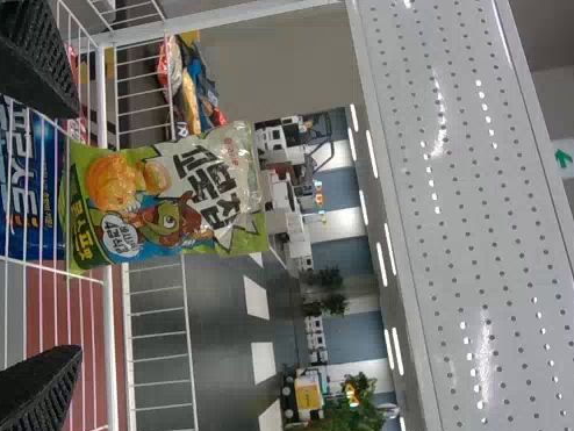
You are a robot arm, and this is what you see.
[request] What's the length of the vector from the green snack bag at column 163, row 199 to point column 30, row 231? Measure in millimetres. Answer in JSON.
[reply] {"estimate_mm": 145}
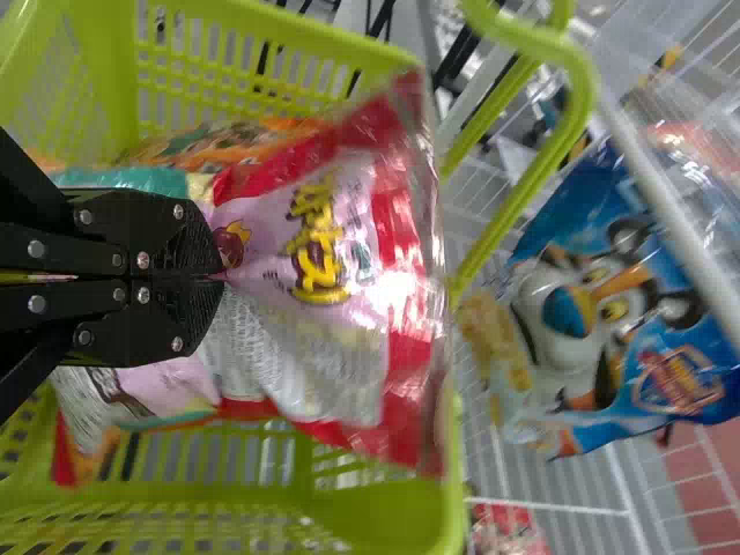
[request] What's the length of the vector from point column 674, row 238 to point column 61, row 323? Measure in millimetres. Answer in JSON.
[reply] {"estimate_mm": 248}
